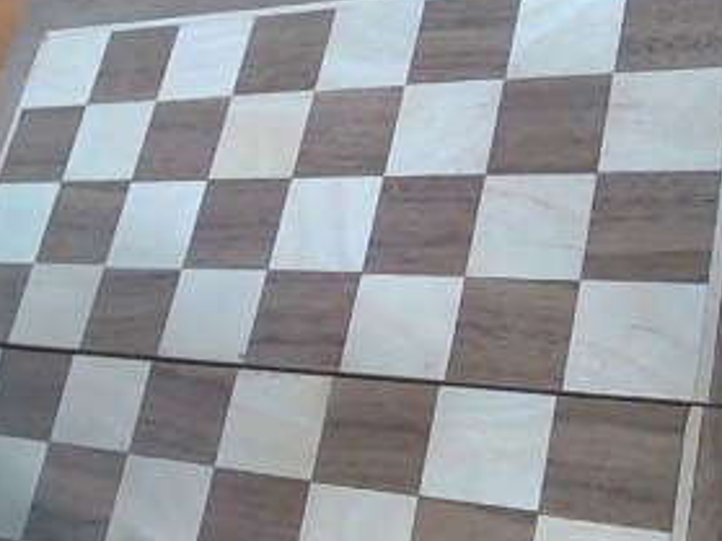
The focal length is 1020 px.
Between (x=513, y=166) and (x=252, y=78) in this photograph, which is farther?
(x=252, y=78)

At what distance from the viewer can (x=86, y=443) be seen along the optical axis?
29.6 centimetres

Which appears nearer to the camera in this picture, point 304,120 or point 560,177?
point 560,177

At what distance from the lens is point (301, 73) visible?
0.318 m

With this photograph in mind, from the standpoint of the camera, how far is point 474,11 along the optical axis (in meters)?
0.298

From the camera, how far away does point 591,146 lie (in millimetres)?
262

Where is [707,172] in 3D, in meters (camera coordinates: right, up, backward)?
(0.084, 0.024, -0.244)

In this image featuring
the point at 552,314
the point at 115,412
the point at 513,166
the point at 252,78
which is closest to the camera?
the point at 552,314

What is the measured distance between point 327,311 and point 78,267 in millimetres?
95

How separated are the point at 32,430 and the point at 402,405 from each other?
122mm

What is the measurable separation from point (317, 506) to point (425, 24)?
144 mm

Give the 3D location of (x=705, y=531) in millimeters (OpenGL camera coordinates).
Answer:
(74, -56, -210)

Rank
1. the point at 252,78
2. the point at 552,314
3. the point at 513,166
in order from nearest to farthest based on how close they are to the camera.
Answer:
the point at 552,314 < the point at 513,166 < the point at 252,78

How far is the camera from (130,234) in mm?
322

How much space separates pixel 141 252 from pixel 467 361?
0.386 ft

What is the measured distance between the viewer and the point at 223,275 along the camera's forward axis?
0.298 meters

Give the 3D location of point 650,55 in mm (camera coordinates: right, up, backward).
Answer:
(75, 56, -265)

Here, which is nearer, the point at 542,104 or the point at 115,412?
the point at 542,104

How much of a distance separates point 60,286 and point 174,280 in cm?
4.5

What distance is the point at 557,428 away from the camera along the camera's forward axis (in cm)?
23.4

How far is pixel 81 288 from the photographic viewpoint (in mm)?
322

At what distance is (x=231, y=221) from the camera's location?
30.6 centimetres

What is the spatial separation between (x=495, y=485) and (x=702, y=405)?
2.01 inches
